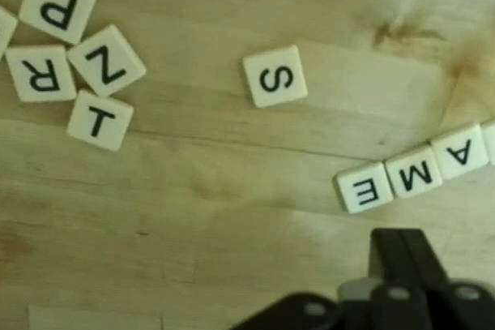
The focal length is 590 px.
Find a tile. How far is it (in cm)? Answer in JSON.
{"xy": [104, 58], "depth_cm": 19.1}
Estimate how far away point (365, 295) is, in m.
0.139
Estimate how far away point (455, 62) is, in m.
0.205
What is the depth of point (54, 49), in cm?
18.7
